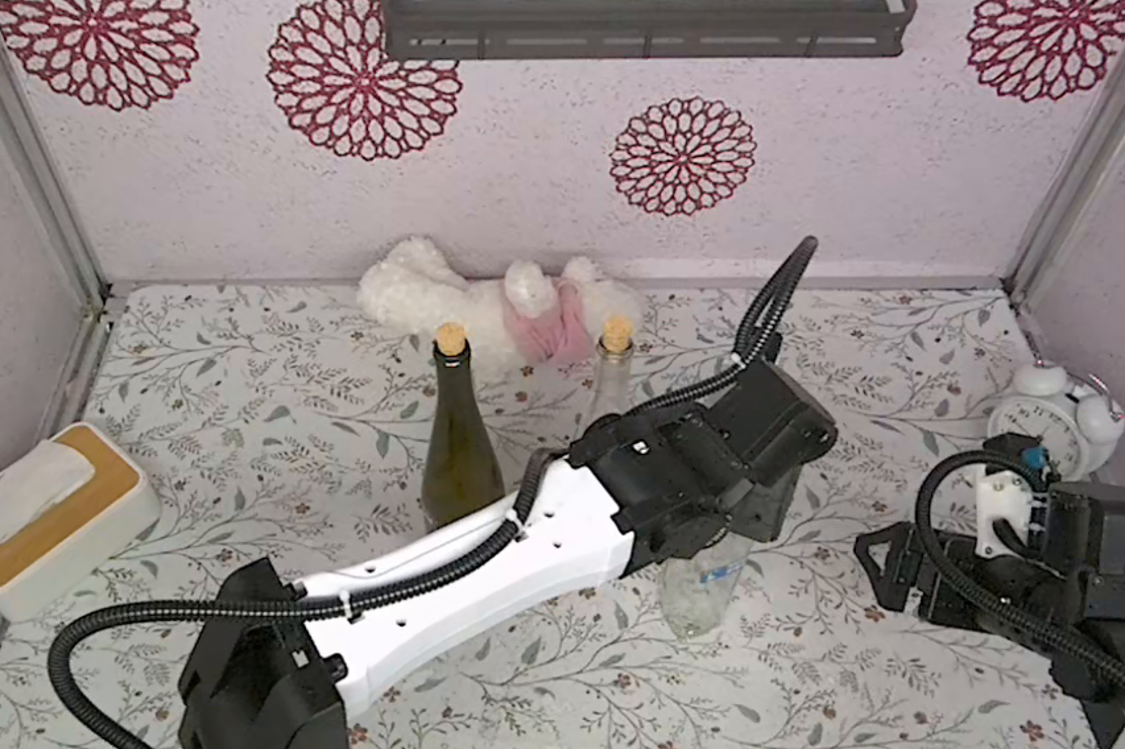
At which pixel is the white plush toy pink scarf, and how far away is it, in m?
(530, 317), 1.055 m
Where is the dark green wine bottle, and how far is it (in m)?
(456, 452), 0.819 m
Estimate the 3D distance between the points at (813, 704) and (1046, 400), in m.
0.39
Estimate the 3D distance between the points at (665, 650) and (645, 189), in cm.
55.0
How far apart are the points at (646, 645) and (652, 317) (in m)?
0.43
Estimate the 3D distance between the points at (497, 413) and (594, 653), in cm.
30.6
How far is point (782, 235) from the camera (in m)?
1.24
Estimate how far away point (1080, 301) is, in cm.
119.6
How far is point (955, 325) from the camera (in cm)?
120.2
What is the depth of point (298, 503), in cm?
104.2
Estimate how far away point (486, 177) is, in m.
1.17
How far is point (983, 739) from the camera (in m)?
0.88
